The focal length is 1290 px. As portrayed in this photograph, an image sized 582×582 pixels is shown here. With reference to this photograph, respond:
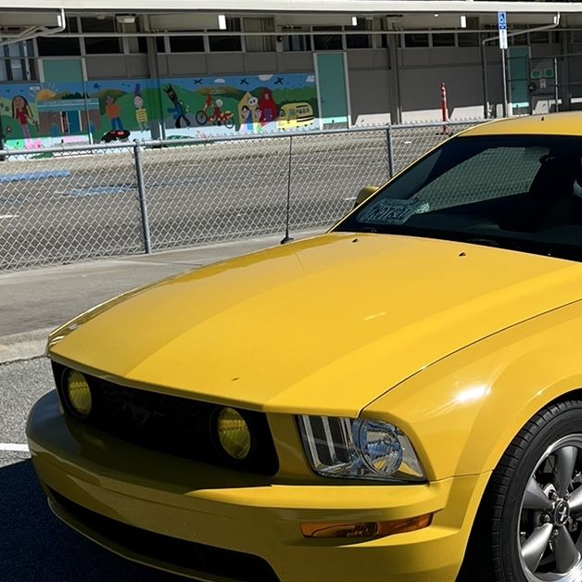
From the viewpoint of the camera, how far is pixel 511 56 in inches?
1790

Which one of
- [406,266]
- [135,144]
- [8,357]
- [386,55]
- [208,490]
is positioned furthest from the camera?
[386,55]

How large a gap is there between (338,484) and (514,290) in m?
0.98

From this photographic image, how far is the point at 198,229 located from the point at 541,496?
35.5 feet

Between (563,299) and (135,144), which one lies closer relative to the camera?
(563,299)

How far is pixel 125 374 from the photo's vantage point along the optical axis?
3.96 m

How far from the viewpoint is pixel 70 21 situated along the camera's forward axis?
1371 inches

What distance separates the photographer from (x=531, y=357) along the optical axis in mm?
3715

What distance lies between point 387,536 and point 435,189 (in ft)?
7.13

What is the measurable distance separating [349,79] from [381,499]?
38.2 metres

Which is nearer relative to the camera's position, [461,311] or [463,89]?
[461,311]

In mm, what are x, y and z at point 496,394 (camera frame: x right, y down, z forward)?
(579, 292, 3605)

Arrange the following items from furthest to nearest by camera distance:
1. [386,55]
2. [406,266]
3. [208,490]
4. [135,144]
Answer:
1. [386,55]
2. [135,144]
3. [406,266]
4. [208,490]

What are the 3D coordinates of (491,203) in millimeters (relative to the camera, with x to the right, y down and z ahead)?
(783, -343, 5018)

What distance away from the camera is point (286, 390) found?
3.62 m

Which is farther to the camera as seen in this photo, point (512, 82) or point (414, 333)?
point (512, 82)

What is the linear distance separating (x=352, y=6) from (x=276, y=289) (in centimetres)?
3436

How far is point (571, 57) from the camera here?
47.4 meters

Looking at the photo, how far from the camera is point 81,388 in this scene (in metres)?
4.28

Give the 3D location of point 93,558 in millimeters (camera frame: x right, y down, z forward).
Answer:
(-707, 962, 4699)

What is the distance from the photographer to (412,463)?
350 centimetres

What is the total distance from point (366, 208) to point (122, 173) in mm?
10222

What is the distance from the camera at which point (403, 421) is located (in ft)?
11.4
